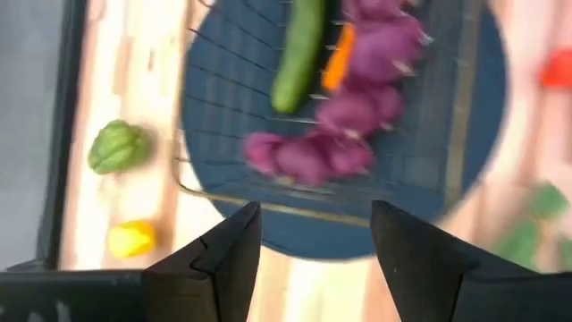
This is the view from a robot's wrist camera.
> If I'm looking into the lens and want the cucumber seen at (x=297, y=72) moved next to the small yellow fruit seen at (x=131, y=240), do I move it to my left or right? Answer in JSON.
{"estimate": "right"}
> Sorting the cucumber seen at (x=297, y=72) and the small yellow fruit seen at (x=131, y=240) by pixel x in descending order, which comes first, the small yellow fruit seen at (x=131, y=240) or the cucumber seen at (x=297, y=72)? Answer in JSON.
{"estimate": "the cucumber"}
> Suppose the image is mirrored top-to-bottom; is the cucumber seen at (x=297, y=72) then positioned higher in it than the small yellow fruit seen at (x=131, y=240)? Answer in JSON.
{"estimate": "no"}
